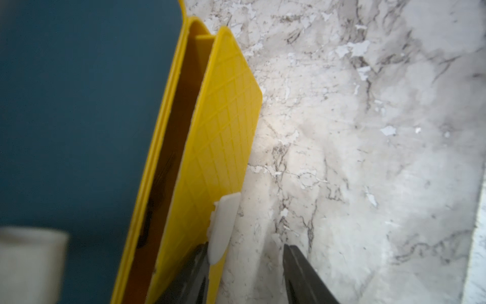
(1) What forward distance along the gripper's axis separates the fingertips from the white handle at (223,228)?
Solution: 12 mm.
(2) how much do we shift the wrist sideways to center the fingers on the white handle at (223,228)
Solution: 13 mm to the left.
